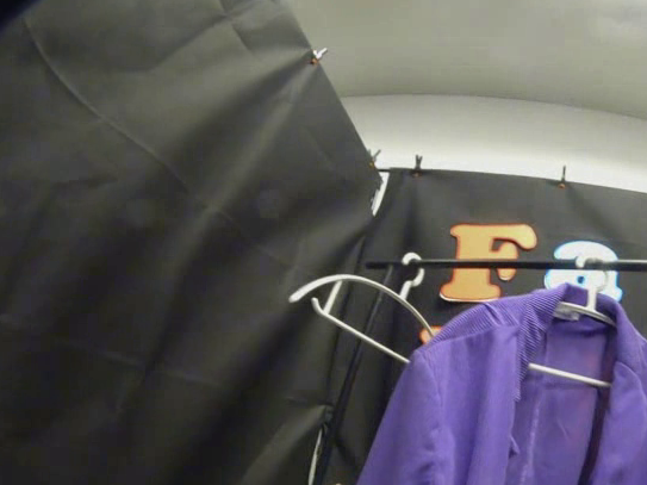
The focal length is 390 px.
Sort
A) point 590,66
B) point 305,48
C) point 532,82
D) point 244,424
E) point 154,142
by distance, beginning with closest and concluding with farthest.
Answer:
point 154,142, point 244,424, point 305,48, point 590,66, point 532,82

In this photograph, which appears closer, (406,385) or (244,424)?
(406,385)

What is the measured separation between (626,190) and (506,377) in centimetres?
112.2

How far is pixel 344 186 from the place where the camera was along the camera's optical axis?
4.268ft

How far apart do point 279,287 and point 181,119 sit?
0.561m

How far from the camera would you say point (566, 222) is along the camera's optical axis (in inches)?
40.47

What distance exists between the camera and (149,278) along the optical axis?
708 mm

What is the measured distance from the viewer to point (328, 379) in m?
1.139

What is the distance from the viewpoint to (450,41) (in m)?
1.935

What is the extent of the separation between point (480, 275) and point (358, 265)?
446mm

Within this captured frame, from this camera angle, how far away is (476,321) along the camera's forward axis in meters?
0.397

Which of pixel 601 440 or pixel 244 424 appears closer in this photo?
pixel 601 440

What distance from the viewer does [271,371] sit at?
97.6 cm

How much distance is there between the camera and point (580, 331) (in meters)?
0.388

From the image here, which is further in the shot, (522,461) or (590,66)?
(590,66)

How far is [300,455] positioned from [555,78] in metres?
2.536

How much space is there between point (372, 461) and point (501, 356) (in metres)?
0.196

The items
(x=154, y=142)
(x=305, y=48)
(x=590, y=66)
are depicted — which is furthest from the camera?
(x=590, y=66)

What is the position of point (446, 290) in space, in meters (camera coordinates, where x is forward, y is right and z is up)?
(1.096, 0.368, -0.161)

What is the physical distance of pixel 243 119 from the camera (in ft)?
2.959

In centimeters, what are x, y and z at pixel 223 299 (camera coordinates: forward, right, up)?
(87.2, -24.0, -13.9)

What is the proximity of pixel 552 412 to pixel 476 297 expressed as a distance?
69.3cm

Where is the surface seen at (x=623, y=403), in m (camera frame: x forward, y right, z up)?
(0.308, 0.349, -0.212)
